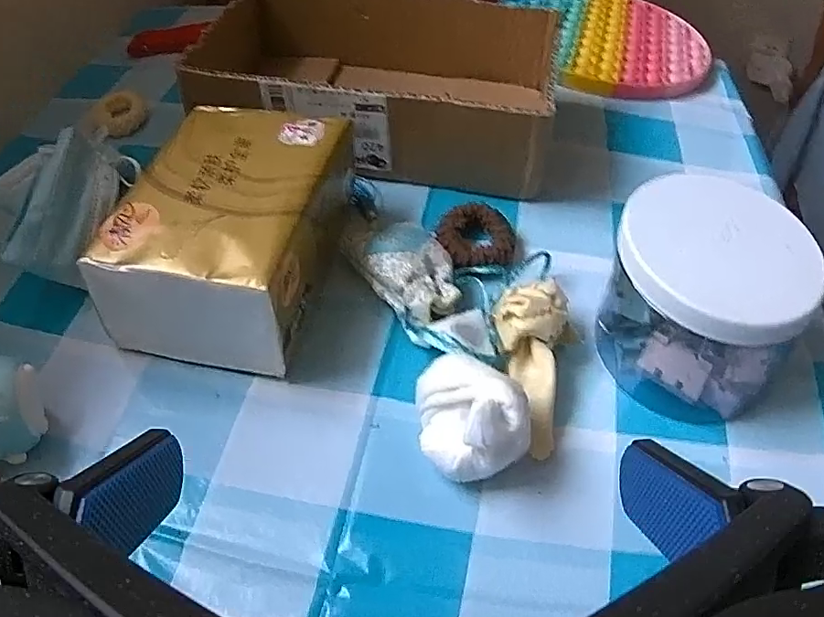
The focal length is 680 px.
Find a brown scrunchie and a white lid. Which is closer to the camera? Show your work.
Brown scrunchie: at (465, 228), depth ≈ 37.4 cm
White lid: at (713, 252), depth ≈ 27.1 cm
Depths: 27.1 < 37.4
Answer: white lid
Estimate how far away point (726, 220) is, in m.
0.285
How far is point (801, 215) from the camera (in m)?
1.030
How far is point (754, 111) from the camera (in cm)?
124.0
